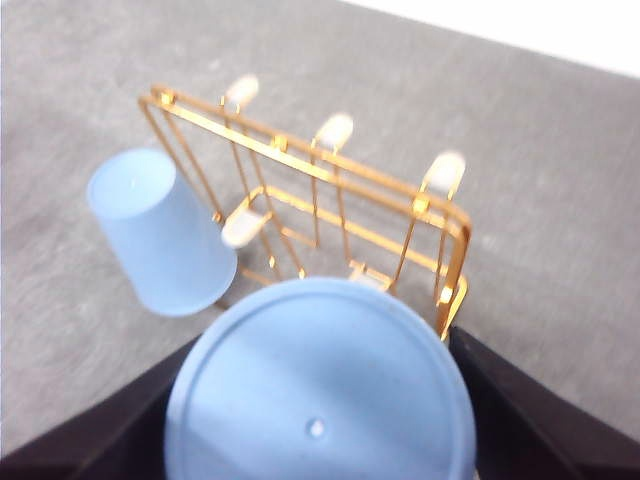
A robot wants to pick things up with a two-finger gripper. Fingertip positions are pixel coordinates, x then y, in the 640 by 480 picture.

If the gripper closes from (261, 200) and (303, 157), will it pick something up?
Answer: Yes

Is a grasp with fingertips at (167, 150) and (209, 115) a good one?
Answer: No

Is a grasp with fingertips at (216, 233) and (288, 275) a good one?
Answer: Yes

